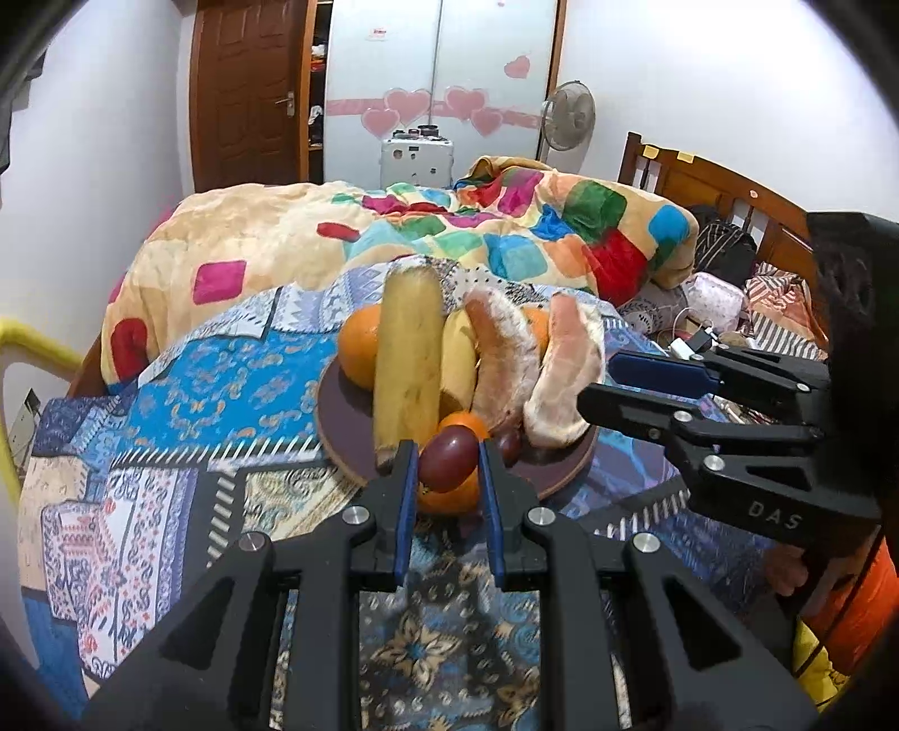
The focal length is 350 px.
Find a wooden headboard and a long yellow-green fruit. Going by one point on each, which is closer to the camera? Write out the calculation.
Wooden headboard: pixel (685, 179), depth ≈ 106.6 cm
Long yellow-green fruit: pixel (410, 328), depth ≈ 18.0 cm
Depths: 18.0 < 106.6
Answer: long yellow-green fruit
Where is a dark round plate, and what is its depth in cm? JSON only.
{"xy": [341, 404], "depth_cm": 22.4}
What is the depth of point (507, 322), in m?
0.212
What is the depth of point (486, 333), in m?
0.226
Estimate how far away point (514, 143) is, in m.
1.864
